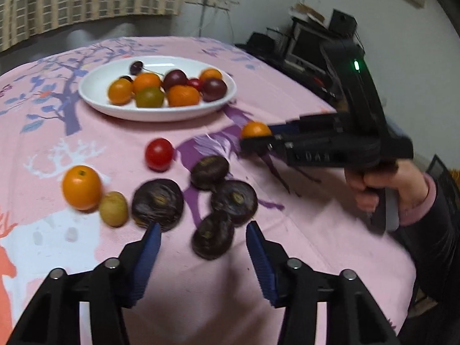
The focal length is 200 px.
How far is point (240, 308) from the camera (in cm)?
11.8
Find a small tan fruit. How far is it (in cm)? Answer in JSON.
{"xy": [113, 205], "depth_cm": 13.6}
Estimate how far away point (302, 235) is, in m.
0.167
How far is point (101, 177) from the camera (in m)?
0.174
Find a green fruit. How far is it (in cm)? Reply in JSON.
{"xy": [150, 97], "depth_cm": 21.9}
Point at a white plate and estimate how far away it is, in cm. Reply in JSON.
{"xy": [93, 87], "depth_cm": 26.0}
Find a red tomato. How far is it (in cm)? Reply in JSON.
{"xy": [158, 150], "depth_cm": 18.0}
